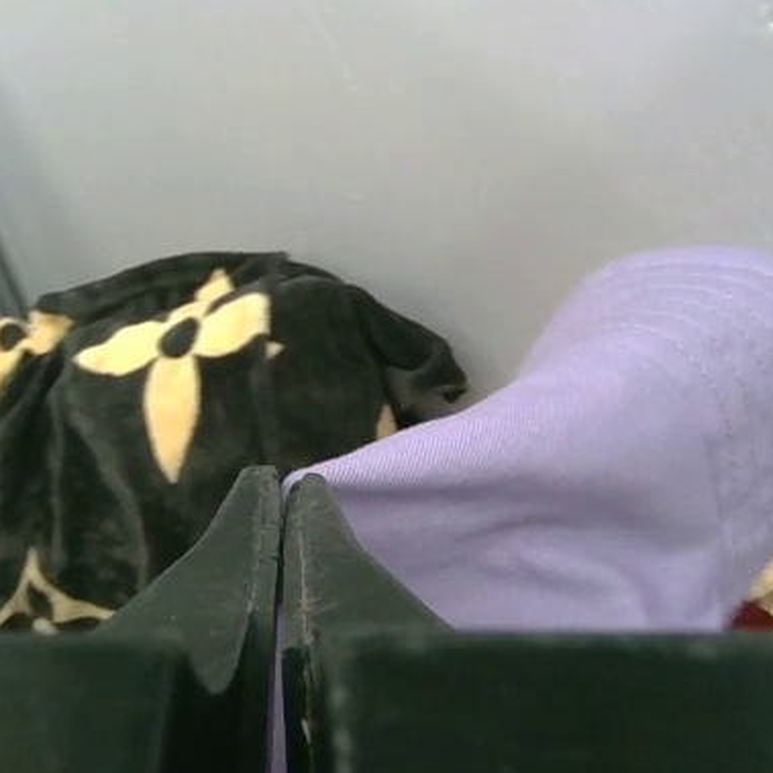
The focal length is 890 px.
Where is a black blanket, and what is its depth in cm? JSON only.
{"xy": [56, 413], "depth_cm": 63.0}
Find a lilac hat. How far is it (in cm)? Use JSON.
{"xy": [647, 433], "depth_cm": 16.7}
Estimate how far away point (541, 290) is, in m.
0.596
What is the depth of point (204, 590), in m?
0.091
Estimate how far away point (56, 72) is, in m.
0.742
